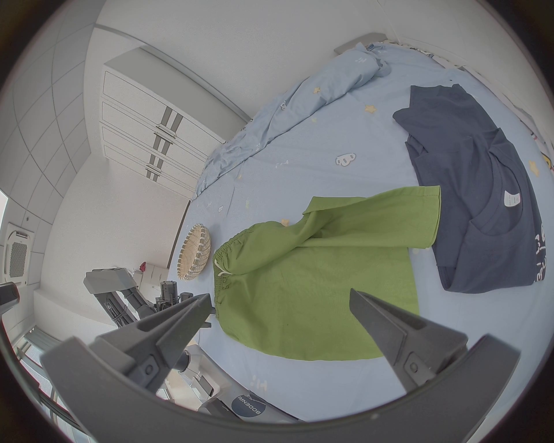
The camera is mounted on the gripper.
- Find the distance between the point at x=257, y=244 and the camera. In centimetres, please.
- Around 32.0 cm.
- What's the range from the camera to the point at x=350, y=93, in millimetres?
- The camera is 409 mm from the point at x=350, y=93.
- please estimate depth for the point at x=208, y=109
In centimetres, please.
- Looks like 118.0 cm.
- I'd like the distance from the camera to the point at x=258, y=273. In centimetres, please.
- That's 35.2 cm.
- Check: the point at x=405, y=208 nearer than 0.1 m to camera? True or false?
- false
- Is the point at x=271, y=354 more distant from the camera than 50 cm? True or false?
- false
